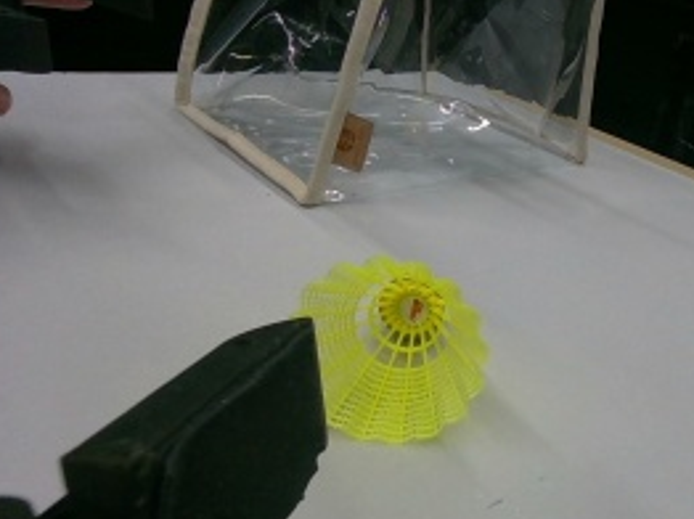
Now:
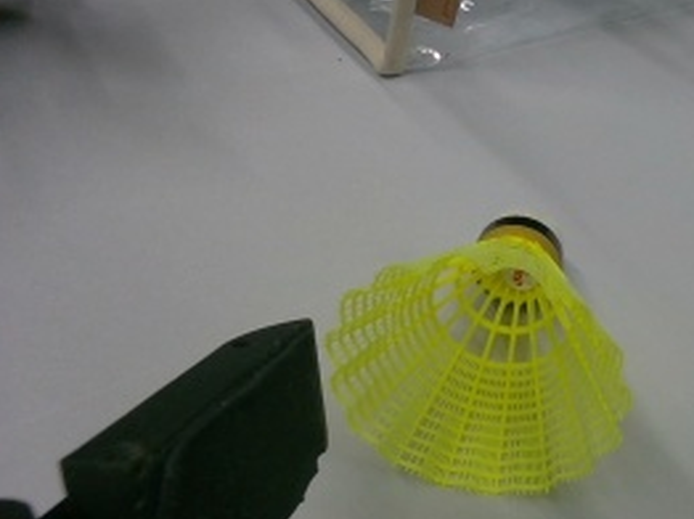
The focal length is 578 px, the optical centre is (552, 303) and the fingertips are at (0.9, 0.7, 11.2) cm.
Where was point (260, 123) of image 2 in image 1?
[204, 231]
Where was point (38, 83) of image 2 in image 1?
[12, 198]
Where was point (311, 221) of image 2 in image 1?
[249, 291]
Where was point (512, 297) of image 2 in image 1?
[408, 330]
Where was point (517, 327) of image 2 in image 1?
[413, 347]
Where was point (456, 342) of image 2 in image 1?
[369, 354]
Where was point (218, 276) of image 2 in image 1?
[175, 323]
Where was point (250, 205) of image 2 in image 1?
[198, 280]
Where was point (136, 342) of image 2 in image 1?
[110, 368]
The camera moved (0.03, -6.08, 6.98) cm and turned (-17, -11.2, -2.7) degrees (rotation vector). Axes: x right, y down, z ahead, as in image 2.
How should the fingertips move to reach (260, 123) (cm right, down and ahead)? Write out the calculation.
Same point in image 1: (204, 231)
Lens distortion: small
With the camera's turn undone = (204, 231) rotated by (17, 11.2, 2.7) degrees = (329, 46)
Parallax in y = 46 - 123 = -77 px
Pixels from centre = 46 - 303 = -257 px
Depth = (focal length * move down - pixels from centre * move ahead) / parallax = (578 * (-6.08) - (-257) * 6.98) / (-77) = (-3514.24 - (-1793.86)) / (-77) = -1720.38 / (-77) = 22.3 cm
Right of the camera = (x - centre x) * depth / focal length = (260 - 552) * 22.3 / 578 = -11.3 cm
Down from the camera = (y - centre y) * depth / focal length = (123 - 303) * 22.3 / 578 = -6.9 cm
Offset = (right, down, depth) - fingertips = (-11.3, -6.9, 22.3) - (0.9, 0.7, 11.2) = (-12.2, -7.6, 11.1) cm
Between the fingers? no
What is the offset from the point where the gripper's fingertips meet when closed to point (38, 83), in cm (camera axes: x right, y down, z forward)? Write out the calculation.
Same point in image 1: (12, 198)
Lens distortion: small
With the camera's turn undone = (12, 198) rotated by (17, 11.2, 2.7) degrees = (161, 13)
Parallax in x = 161 - 38 = 123 px
Pixels from centre = 161 - 552 = -391 px
Depth = (focal length * move right - pixels from centre * move ahead) / parallax = (578 * 0.03 - (-391) * 6.98) / 123 = (17.34 - (-2729.18)) / 123 = 2746.52 / 123 = 22.3 cm
Right of the camera ~ -20.0 cm
Down from the camera ~ -8.6 cm
Offset = (right, down, depth) - fingertips = (-20.0, -8.6, 22.3) - (0.9, 0.7, 11.2) = (-20.9, -9.3, 11.1) cm
Between the fingers? no
